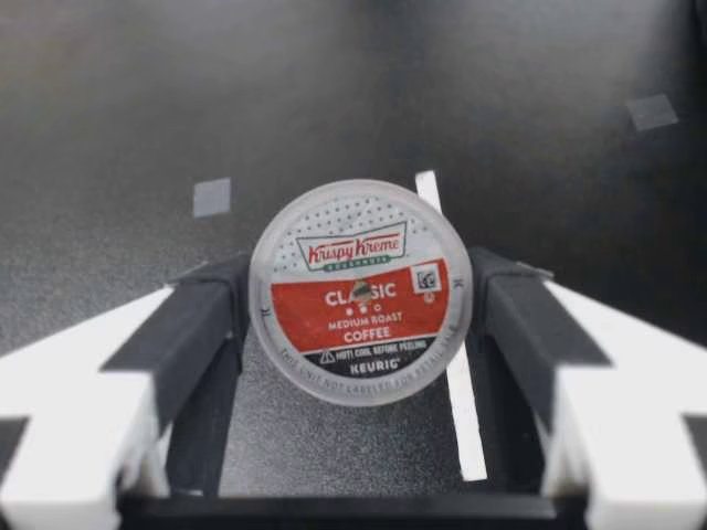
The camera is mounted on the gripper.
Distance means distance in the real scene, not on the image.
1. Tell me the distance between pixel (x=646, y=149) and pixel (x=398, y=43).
Approximately 0.146 m.
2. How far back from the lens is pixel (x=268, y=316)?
Approximately 0.120 m.
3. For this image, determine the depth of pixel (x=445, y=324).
Approximately 0.117 m.
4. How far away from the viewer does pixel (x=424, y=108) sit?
Approximately 0.355 m.
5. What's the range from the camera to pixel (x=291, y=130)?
Approximately 0.365 m.
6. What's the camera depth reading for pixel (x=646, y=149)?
Approximately 0.316 m.
